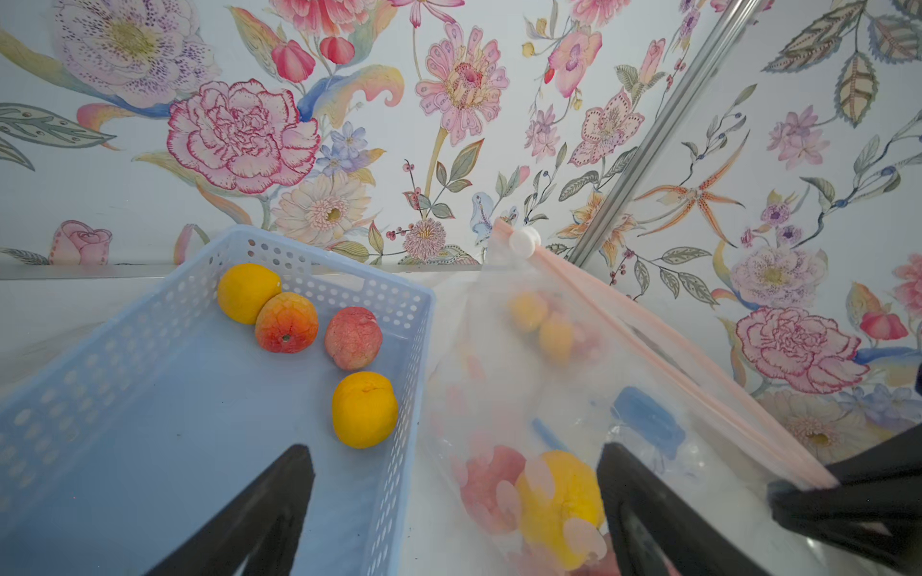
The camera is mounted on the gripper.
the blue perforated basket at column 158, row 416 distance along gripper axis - 0.138 meters
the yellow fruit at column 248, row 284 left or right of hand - Left
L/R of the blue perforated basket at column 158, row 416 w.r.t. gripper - Left
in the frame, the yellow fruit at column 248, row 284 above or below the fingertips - Above
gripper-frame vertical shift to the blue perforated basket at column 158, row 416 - 0.138 meters down
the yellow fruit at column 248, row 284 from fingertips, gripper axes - 0.226 meters left, 0.074 meters down, 0.248 meters forward
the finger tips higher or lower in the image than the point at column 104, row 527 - Higher
